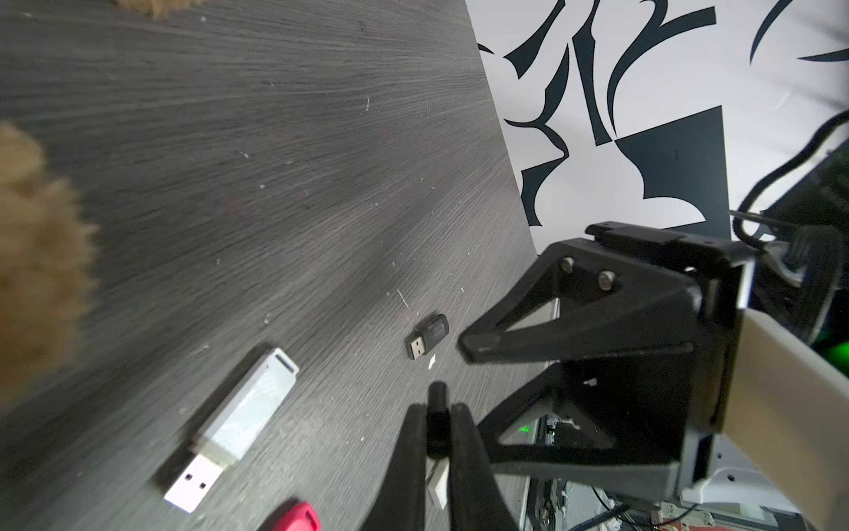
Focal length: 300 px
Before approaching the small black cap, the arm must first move 0.001 m right and 0.011 m up.
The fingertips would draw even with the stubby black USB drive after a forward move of 0.113 m.
